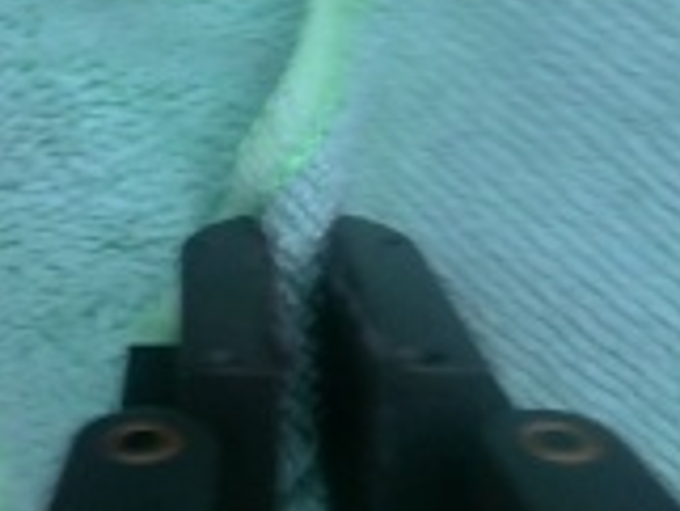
Point (120, 69) appears at a camera distance of 12 cm.
In camera coordinates, point (589, 154) has a depth of 11 cm.
Point (40, 200) sits deeper in the scene than point (546, 483), by 4 cm.
The distance between the lens and point (297, 44) is 11 cm.
The distance between the lens and point (597, 306) is 10 cm.
From the viewpoint of this photo, point (141, 137) is 11 cm away.
The Euclidean distance from point (589, 154) to point (297, 44) measures 4 cm.
